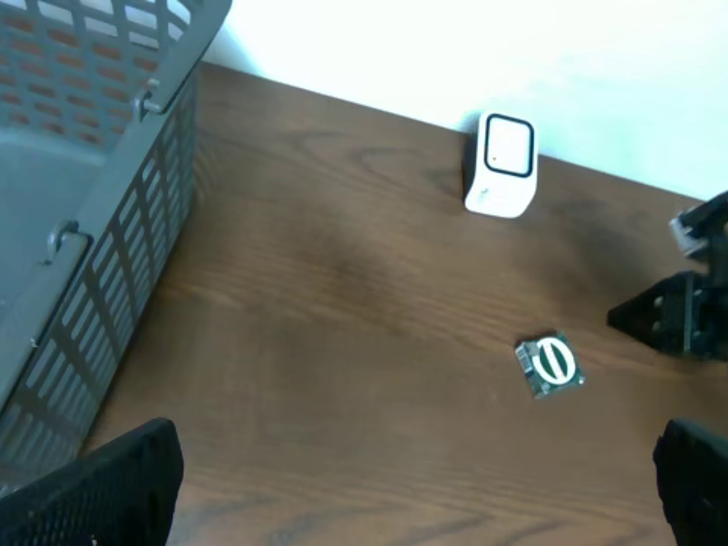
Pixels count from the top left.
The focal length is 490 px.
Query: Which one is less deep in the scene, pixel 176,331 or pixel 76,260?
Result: Pixel 76,260, I think.
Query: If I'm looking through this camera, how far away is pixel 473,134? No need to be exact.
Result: About 741 millimetres.
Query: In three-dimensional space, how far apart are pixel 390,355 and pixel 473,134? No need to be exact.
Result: Roughly 385 millimetres in a straight line.
